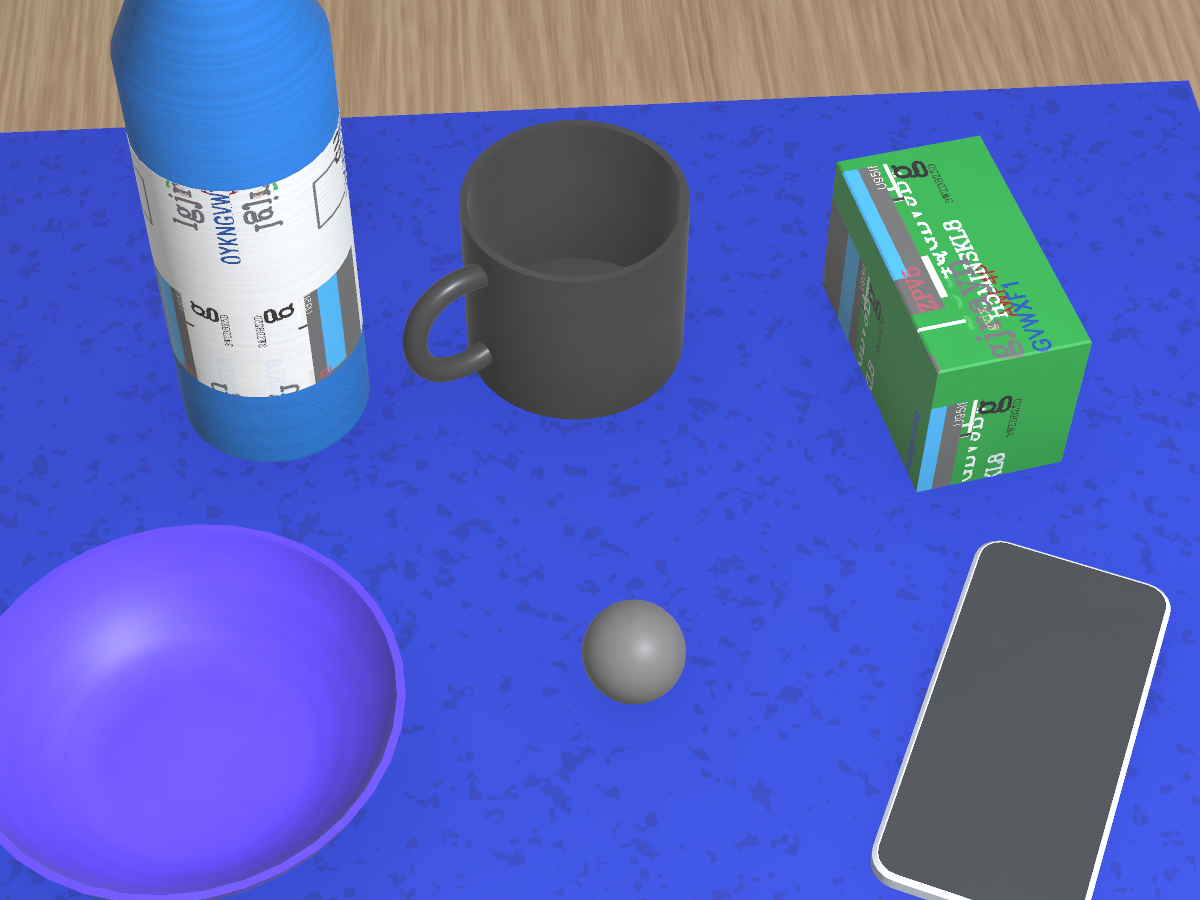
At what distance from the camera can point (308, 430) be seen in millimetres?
899

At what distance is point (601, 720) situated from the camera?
2.728ft

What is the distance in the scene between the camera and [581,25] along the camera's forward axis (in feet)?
6.775

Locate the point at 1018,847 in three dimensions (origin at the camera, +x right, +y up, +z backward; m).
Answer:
(0.145, -0.138, -0.790)

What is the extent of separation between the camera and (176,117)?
2.516 ft

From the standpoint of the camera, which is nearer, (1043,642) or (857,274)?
(1043,642)

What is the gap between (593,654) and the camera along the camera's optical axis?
32.11 inches

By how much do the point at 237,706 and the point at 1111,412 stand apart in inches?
14.59

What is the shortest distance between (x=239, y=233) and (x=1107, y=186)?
409mm

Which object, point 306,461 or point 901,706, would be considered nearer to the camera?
point 901,706

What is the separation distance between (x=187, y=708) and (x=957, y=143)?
0.379 metres

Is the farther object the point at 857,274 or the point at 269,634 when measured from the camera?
the point at 857,274

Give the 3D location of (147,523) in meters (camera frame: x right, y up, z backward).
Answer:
(-0.177, -0.029, -0.888)

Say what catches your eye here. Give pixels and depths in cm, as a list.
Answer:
- phone (1023,732): 81.9 cm
- bowl (191,713): 82.8 cm

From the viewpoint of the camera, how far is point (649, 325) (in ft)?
2.937

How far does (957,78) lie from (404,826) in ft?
4.464

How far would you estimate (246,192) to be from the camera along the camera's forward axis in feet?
2.601

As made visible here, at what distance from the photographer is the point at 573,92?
2.008 metres
